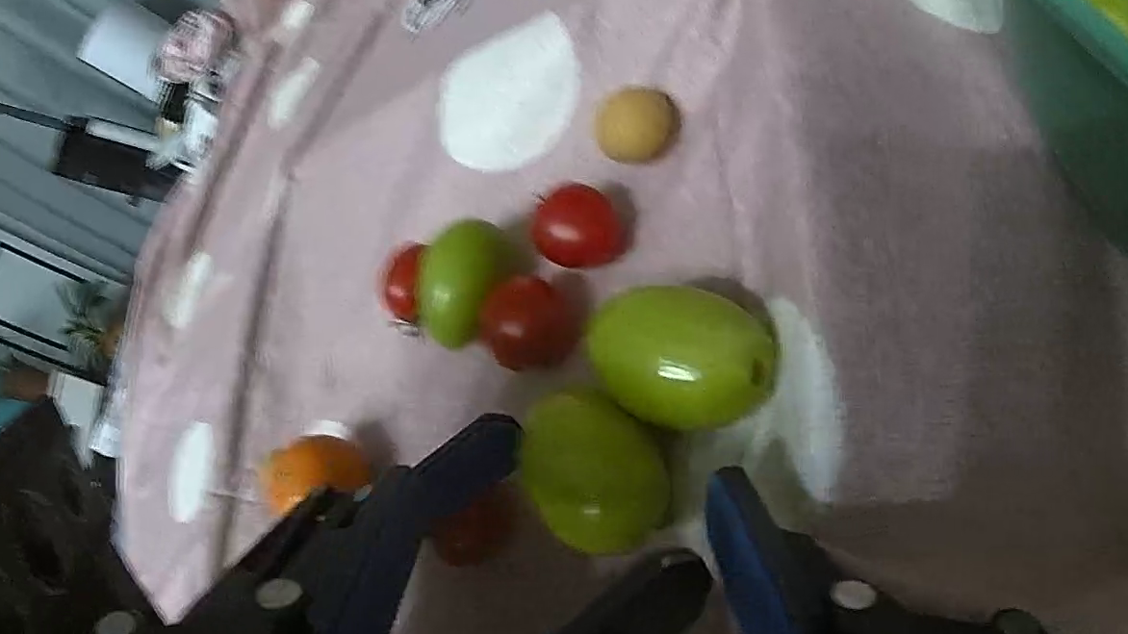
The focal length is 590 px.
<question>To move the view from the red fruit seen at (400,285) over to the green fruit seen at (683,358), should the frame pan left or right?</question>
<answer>Right</answer>
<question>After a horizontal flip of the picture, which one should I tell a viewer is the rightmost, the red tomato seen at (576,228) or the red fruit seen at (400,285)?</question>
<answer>The red fruit</answer>
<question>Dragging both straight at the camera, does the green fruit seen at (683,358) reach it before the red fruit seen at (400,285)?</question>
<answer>Yes</answer>
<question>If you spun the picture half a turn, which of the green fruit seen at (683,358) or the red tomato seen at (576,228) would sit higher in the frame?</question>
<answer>The green fruit</answer>
